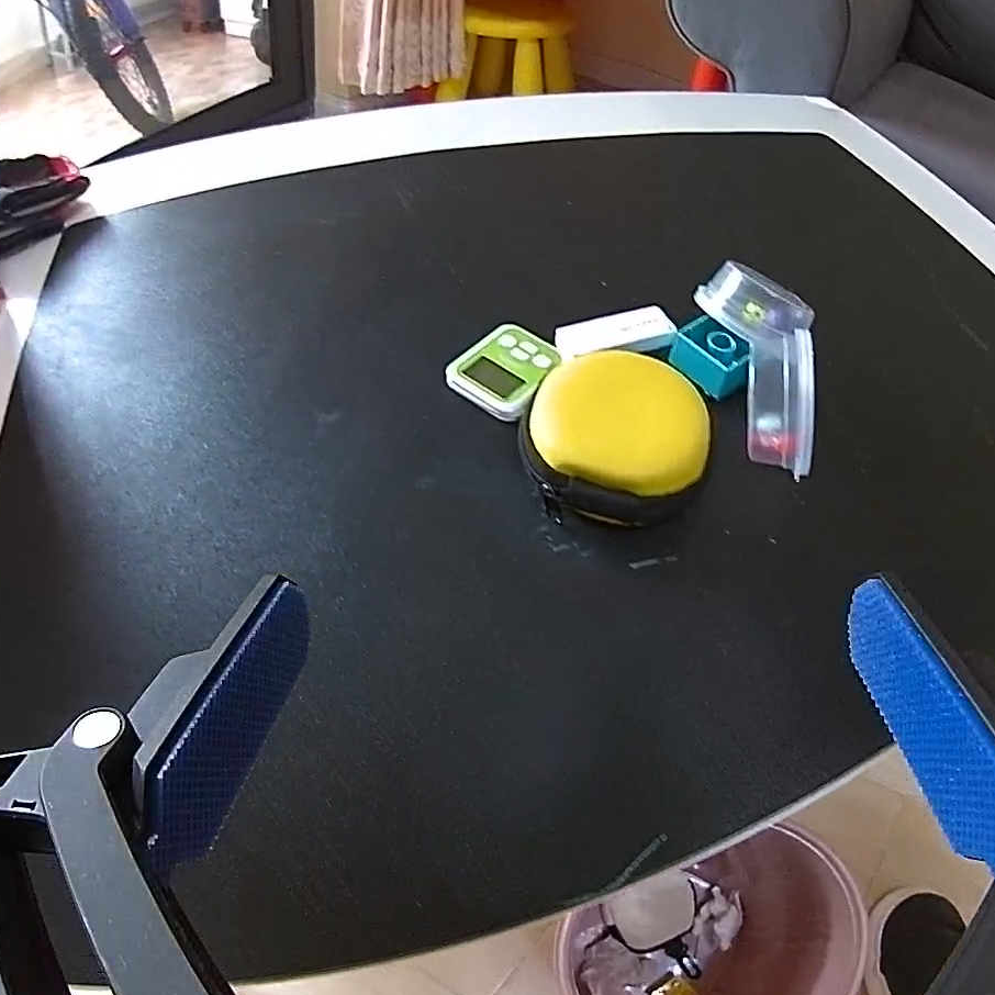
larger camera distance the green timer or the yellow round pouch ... green timer
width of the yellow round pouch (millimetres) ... 71
